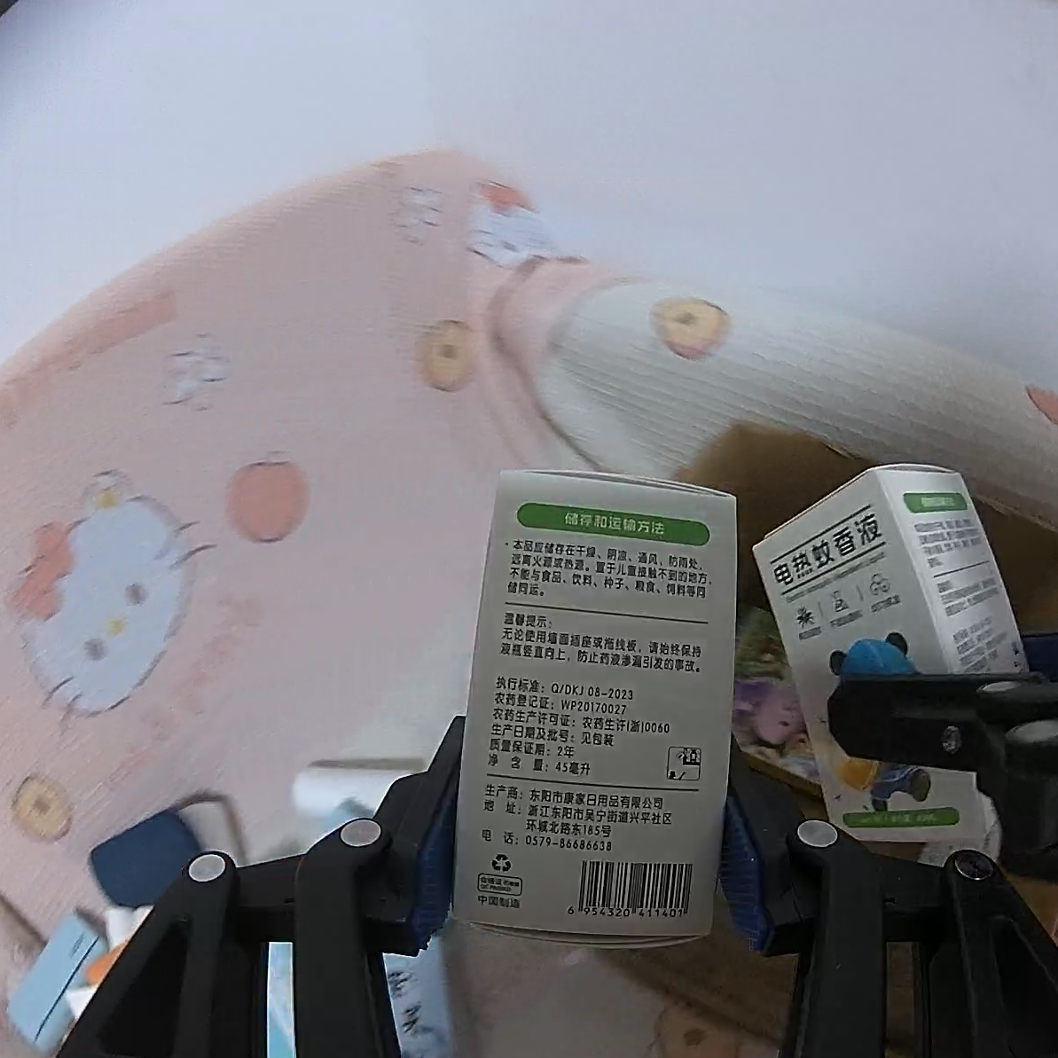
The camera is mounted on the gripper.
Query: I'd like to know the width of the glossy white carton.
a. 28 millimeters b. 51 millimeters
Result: b
